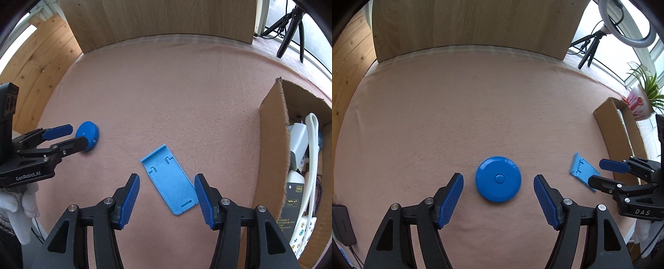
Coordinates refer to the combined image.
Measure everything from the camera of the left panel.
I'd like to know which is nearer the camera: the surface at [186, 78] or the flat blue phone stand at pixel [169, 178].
flat blue phone stand at pixel [169, 178]
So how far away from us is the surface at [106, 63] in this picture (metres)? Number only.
0.246
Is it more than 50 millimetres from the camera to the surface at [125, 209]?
Yes.
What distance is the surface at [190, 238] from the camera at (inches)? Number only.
4.6
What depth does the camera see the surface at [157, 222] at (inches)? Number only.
5.1
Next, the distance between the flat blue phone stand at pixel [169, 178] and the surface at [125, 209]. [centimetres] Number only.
7.5
